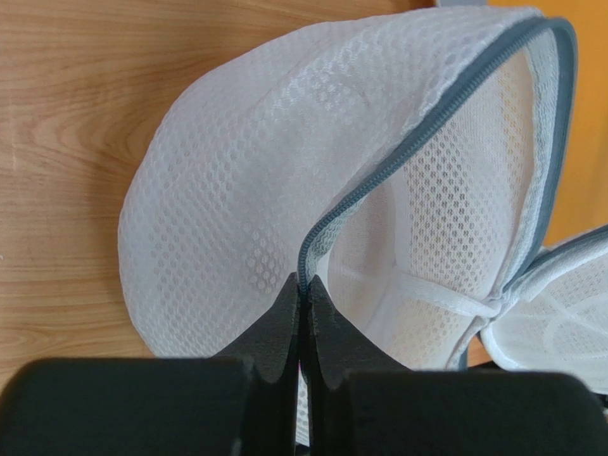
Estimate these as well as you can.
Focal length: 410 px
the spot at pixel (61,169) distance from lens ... 16.5 cm
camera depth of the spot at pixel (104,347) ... 19.1 cm
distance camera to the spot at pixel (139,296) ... 17.6 cm
